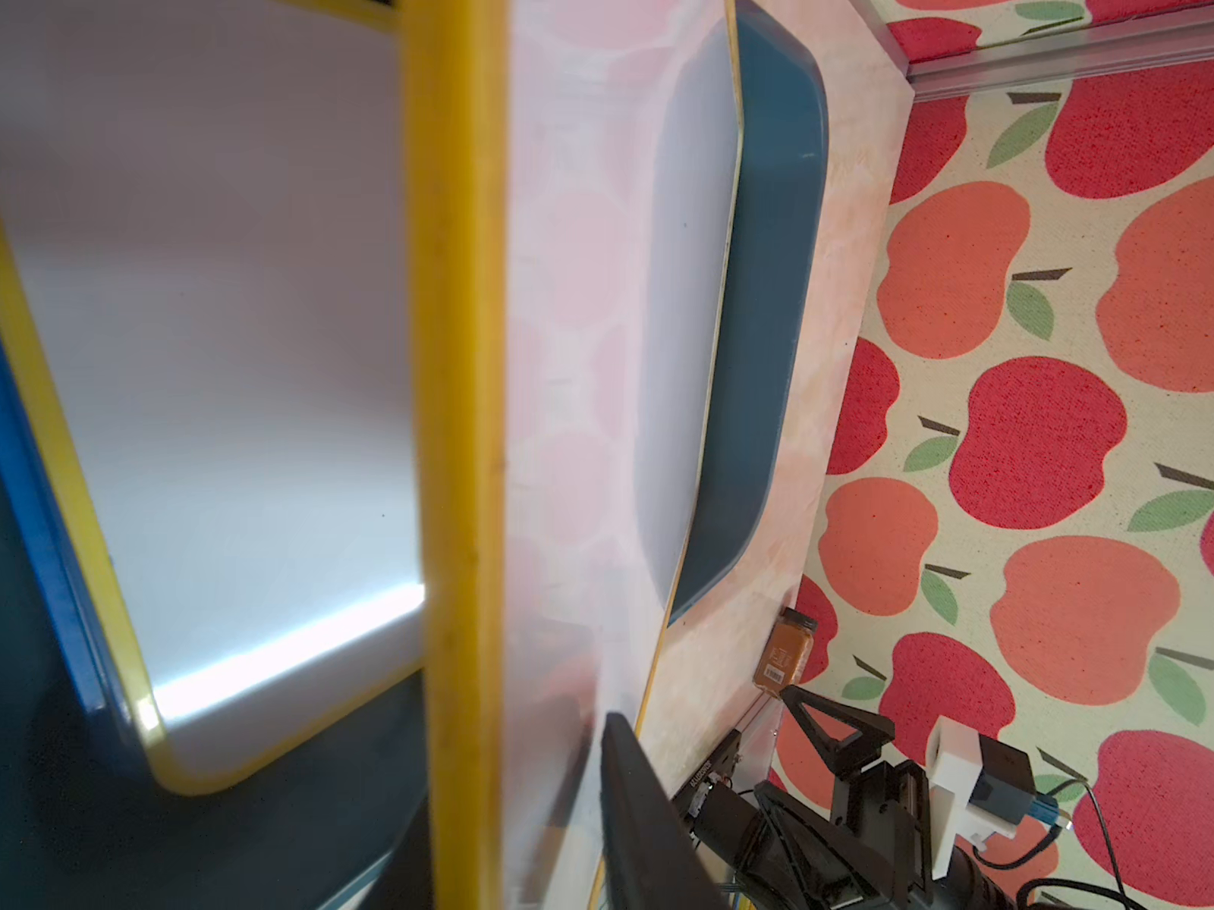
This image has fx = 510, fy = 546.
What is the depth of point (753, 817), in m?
0.546
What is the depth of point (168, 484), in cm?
13.1
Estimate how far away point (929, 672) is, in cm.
68.0
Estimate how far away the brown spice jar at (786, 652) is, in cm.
62.0
